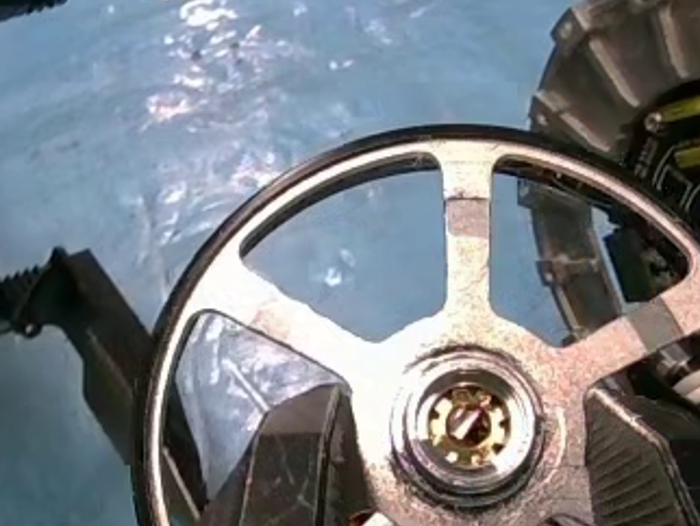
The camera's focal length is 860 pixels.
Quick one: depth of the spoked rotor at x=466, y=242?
Approximately 4 inches.
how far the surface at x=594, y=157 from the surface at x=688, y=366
About 2 inches apart.
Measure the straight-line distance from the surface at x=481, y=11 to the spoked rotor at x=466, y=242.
Looks like 12 inches.
